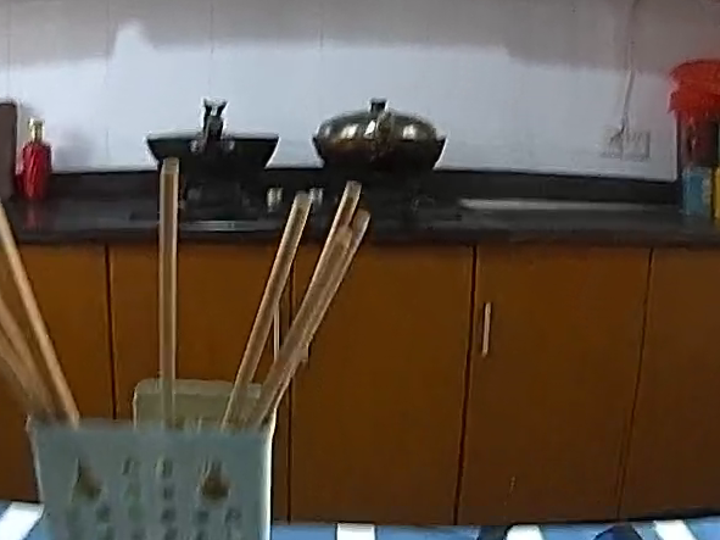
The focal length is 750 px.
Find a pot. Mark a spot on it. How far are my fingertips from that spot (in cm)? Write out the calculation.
Where the fingertips would meet: at (279, 530), depth ≈ 12.9 cm
Pot: at (379, 138), depth ≈ 160.8 cm
Ahead = object depth − fingertip depth = 160.8 − 12.9 = 147.9 cm
Right of the fingertips ≈ 23.1 cm
Down from the fingertips ≈ -44.1 cm
Distance = √(ahead² + right² + down²) = √(147.9² + 23.1² + (-44.1)²) = 156.1 cm
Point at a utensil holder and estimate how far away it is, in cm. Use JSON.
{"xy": [155, 518], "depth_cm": 38.7}
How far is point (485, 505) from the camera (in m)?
1.593
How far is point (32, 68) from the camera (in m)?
1.935
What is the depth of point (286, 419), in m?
1.552
